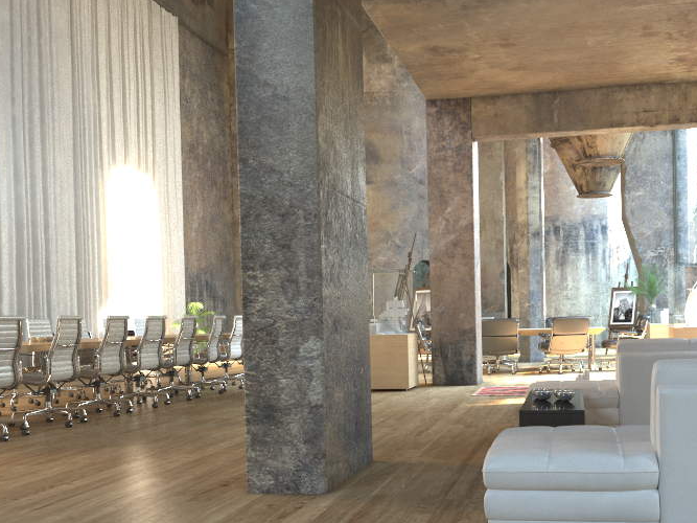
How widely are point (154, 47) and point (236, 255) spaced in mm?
7079

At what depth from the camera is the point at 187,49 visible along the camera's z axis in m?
25.1

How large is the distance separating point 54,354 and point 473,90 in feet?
21.0

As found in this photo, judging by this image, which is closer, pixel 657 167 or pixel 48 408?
pixel 48 408

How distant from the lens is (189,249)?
965 inches

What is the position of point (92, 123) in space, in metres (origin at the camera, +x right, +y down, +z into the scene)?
(-5.27, -2.80, 19.58)

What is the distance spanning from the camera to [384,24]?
9409 mm

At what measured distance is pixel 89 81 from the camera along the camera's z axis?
64.4 ft

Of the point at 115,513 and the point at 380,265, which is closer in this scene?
the point at 115,513

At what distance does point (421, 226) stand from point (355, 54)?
21.0m

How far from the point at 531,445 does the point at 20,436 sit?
5383 mm

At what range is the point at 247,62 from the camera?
4.99m

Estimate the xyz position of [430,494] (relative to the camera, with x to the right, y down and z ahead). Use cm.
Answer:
(42, 120, 466)

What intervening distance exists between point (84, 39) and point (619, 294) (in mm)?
12870

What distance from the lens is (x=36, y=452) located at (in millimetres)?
6755

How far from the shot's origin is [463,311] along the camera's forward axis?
1231cm

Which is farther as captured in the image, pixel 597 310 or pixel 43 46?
pixel 597 310

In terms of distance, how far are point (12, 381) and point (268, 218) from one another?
401cm

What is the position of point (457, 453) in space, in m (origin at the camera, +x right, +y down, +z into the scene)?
(0.73, 1.29, 6.06)

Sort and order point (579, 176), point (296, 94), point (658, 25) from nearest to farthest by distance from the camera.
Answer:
point (296, 94)
point (658, 25)
point (579, 176)

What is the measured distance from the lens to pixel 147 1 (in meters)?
22.6

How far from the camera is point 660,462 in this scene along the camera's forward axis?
11.4 feet

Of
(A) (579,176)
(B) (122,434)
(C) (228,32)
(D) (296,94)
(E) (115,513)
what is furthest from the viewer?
(C) (228,32)
